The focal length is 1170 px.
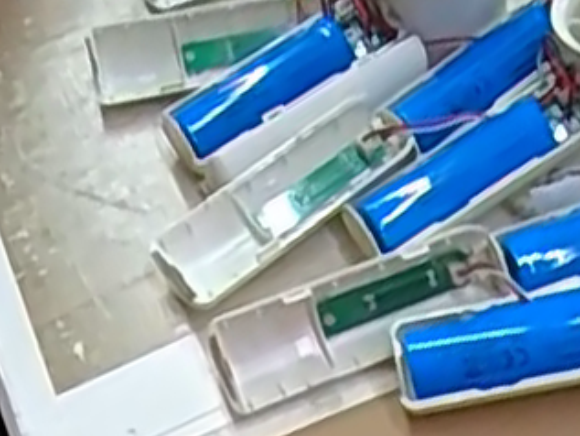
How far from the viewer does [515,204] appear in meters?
0.41

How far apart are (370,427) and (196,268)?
80mm

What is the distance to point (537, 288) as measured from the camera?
1.224ft

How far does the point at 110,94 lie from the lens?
0.47 metres

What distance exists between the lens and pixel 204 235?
40.9 cm

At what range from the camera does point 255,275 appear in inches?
15.81

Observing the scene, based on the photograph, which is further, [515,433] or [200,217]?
[200,217]

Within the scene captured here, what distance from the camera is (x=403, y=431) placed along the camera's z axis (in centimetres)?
36.9

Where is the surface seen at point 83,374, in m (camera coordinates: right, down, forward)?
(-0.069, 0.052, 0.396)

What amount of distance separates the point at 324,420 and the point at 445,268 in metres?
0.07

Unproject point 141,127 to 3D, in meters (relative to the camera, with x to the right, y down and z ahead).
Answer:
(-0.058, -0.036, 0.465)

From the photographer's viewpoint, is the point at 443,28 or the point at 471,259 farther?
the point at 443,28

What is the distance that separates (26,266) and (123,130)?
7.2 centimetres

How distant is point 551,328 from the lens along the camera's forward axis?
0.35 metres

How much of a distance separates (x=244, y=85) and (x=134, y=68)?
0.165 feet

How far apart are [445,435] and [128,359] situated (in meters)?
0.11

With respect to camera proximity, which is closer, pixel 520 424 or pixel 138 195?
pixel 520 424

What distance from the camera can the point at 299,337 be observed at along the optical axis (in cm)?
37.9

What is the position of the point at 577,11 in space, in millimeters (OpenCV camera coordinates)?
(102, -73, 410)

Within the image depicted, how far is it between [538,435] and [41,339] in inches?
6.65

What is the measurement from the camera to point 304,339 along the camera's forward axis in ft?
1.24
